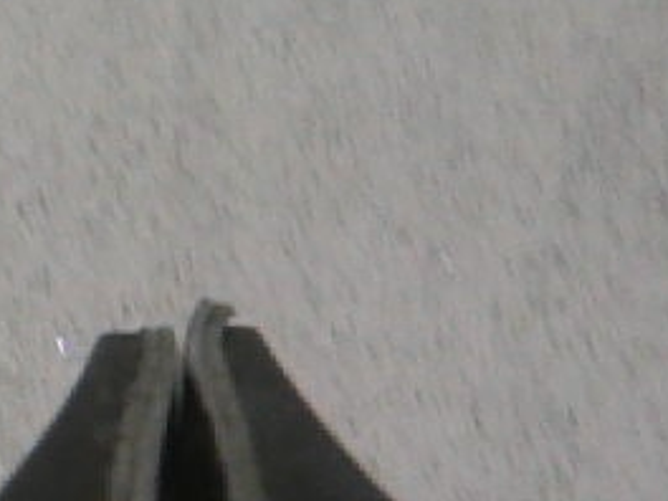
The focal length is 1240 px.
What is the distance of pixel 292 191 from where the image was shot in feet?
1.249

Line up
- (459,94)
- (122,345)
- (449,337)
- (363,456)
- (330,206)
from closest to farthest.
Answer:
(122,345), (363,456), (449,337), (330,206), (459,94)

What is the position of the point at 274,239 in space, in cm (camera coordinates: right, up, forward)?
(-1.7, 0.3, 36.7)

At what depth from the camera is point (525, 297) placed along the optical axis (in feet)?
1.197

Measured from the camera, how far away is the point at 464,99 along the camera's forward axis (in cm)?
41.7

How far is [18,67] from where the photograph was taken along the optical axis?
1.317 ft

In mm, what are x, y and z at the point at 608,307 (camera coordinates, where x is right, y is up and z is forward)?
(76, -15, 367)

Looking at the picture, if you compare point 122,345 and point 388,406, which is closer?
point 122,345

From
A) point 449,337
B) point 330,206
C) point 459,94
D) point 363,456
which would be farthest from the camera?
point 459,94

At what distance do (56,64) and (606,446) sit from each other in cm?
20.7

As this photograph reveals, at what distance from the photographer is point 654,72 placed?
0.437m

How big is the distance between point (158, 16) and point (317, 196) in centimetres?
9.8

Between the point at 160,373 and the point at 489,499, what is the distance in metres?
0.223

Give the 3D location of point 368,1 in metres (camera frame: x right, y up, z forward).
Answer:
(0.013, 0.090, 0.446)

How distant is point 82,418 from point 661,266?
302 millimetres

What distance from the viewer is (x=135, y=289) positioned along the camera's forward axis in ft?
1.141

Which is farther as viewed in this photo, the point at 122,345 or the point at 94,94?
the point at 94,94

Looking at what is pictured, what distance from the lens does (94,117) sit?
39.1cm

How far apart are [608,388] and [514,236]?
54 mm

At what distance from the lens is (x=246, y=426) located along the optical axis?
0.325 feet

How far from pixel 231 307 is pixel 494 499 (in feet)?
0.275

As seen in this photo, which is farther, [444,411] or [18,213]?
[18,213]

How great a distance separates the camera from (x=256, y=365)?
11.1 cm
